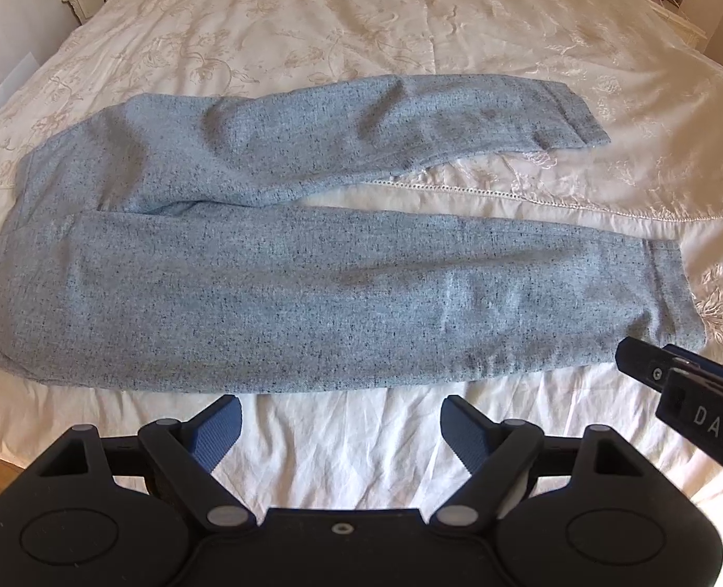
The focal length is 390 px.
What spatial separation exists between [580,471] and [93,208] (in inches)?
17.93

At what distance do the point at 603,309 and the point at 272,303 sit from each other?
30.5cm

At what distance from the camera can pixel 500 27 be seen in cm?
52.3

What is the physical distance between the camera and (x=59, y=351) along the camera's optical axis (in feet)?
0.94

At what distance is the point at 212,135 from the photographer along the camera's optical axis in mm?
387

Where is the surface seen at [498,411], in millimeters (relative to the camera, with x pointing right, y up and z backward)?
(114, -96, -298)

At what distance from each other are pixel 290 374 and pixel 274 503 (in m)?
0.11

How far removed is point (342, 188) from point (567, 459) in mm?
327

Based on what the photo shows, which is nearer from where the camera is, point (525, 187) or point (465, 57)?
point (525, 187)

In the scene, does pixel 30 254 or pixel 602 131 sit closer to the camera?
pixel 30 254

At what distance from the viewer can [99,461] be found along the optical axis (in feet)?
0.22

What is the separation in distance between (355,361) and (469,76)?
405 millimetres

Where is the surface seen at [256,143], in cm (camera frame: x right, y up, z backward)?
(-11.1, 16.2, -38.9)

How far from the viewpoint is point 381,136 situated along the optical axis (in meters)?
0.40

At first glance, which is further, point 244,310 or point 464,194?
point 464,194

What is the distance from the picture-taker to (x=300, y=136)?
1.307ft

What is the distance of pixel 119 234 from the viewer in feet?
1.09

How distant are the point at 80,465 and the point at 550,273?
1.185 ft

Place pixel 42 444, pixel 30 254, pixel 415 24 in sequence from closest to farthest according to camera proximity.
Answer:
pixel 42 444 < pixel 30 254 < pixel 415 24

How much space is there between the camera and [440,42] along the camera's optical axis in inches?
19.49

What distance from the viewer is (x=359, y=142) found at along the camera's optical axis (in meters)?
0.39

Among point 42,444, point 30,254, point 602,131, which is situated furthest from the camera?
point 602,131

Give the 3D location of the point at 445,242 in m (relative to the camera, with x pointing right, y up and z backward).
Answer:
(0.076, 0.046, -0.348)
